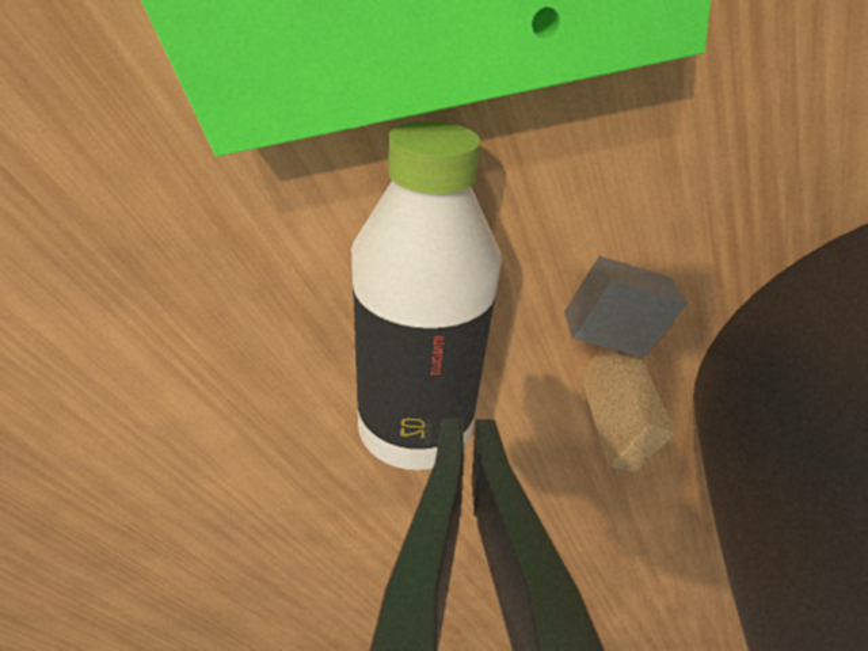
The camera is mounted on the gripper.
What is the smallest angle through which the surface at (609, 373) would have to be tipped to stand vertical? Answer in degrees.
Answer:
0
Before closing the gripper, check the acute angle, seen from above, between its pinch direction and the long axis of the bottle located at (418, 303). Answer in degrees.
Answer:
87
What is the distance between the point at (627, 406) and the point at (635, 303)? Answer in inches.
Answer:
1.9
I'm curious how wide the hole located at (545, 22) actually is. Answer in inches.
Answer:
0.3
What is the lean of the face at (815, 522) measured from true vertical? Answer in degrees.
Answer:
8
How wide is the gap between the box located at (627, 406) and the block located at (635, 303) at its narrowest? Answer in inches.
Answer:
0.2
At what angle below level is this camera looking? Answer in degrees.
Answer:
50
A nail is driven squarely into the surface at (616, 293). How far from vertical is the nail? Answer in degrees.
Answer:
0
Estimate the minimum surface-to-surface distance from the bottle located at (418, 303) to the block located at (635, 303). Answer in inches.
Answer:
1.6
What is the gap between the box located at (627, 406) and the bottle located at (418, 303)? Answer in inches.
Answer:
2.3
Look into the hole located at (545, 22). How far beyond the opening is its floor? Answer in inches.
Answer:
0.4
